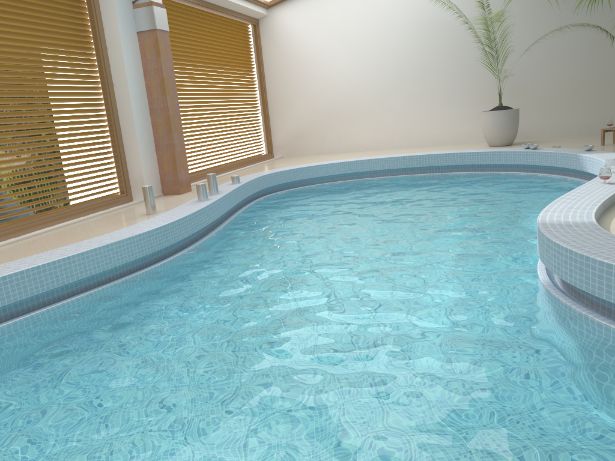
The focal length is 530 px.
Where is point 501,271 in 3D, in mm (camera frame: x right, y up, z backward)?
(1340, -285, -3686)

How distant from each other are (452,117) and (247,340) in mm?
8997

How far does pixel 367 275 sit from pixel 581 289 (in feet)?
4.62

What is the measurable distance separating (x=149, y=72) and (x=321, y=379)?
5858 mm

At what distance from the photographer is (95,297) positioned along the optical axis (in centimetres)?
402

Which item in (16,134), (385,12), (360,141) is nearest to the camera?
(16,134)

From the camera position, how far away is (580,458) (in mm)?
1764

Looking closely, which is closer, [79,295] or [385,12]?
[79,295]

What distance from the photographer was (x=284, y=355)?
2.74 metres

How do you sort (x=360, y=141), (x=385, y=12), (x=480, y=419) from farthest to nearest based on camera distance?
(x=360, y=141), (x=385, y=12), (x=480, y=419)

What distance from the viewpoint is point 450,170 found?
8.82 m

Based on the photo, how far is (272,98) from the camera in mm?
11852

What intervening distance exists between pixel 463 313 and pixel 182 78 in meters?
7.39

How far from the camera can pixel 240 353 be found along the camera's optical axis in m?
2.80

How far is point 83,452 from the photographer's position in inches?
81.7

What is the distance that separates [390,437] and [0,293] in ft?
9.43

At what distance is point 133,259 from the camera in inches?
177

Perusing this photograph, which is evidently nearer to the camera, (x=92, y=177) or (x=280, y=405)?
(x=280, y=405)

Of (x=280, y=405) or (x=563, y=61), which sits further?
(x=563, y=61)

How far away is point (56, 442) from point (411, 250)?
9.93ft

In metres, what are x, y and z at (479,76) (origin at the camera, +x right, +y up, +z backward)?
(3.39, 3.03, -10.49)

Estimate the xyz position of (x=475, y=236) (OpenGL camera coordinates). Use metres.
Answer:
(1.47, -0.06, -4.66)

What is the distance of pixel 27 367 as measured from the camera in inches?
114
